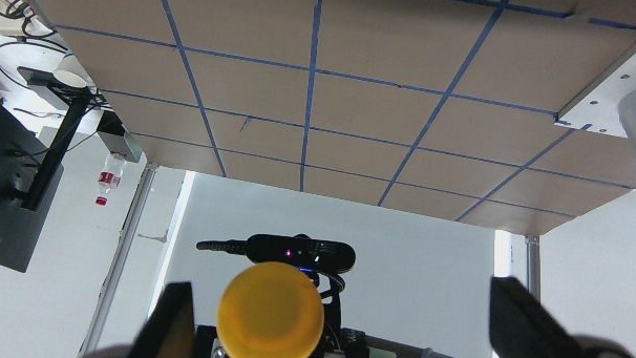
What forward distance along the gripper's axis separates the fingertips from the yellow button? No need to be exact. Tell me briefly.
Roughly 10 centimetres ahead of the tips.

how much do we translate the arm in the plane perpendicular to the gripper's axis to target the yellow button
No need to be exact. Tell me briefly.
About 3 centimetres to the left and 6 centimetres down.

